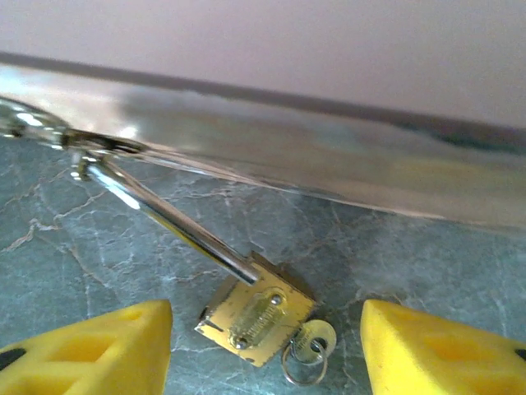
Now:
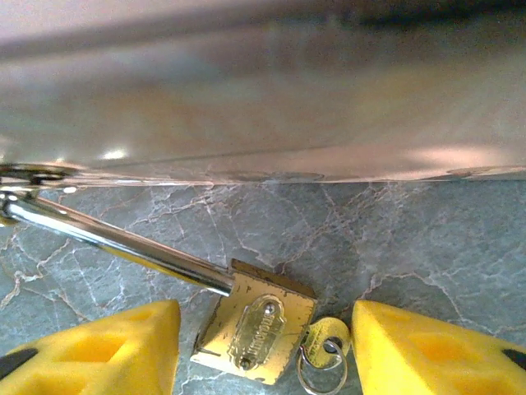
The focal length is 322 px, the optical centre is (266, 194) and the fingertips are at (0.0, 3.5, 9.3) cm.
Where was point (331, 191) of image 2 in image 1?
[338, 209]
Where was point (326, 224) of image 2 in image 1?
[328, 237]
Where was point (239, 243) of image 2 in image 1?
[248, 237]
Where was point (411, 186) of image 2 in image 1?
[407, 220]
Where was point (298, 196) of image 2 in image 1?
[309, 207]
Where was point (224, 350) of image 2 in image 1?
[227, 327]
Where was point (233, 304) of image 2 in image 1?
[246, 289]
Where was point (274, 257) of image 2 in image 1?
[277, 256]
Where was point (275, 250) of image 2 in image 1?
[279, 250]
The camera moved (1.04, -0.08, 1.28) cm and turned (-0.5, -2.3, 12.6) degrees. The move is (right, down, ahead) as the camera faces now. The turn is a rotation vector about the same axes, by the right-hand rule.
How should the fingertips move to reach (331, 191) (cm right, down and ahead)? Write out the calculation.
Same point in image 1: (338, 209)
Lens distortion: small
With the camera's turn undone = (338, 209) rotated by (0.5, 2.3, -12.6) degrees = (353, 189)
Shift in x = 353 − 331 = 22 px
Pixels from centre = 353 − 266 = 87 px
Depth = (focal length × move right − pixels from centre × move ahead) / shift = (322 × 1.04 − 87 × 1.28) / 22 = (334.88 − 111.36) / 22 = 223.52 / 22 = 10.2 cm
Right of the camera = (x − centre x) × depth / focal length = (331 − 266) × 10.2 / 322 = 2.1 cm
Down from the camera = (y − centre y) × depth / focal length = (191 − 194) × 10.2 / 322 = -0.1 cm
Offset = (right, down, depth) − fingertips = (2.1, -0.1, 10.2) − (0.0, 3.5, 9.3) = (2.1, -3.6, 0.9) cm
If I closed now, would that point be between the fingertips? no
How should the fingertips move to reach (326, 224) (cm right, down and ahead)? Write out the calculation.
Same point in image 1: (328, 237)
Lens distortion: small
With the camera's turn undone = (328, 237) rotated by (0.5, 2.3, -12.6) degrees = (349, 218)
Shift in x = 349 − 326 = 23 px
Pixels from centre = 349 − 266 = 83 px
Depth = (focal length × move right − pixels from centre × move ahead) / shift = (322 × 1.04 − 83 × 1.28) / 23 = (334.88 − 106.24) / 23 = 228.64 / 23 = 9.9 cm
Right of the camera = (x − centre x) × depth / focal length = (326 − 266) × 9.9 / 322 = 1.8 cm
Down from the camera = (y − centre y) × depth / focal length = (224 − 194) × 9.9 / 322 = 0.9 cm
Offset = (right, down, depth) − fingertips = (1.8, 0.9, 9.9) − (0.0, 3.5, 9.3) = (1.8, -2.6, 0.6) cm
If I closed now, would that point be between the fingertips? no
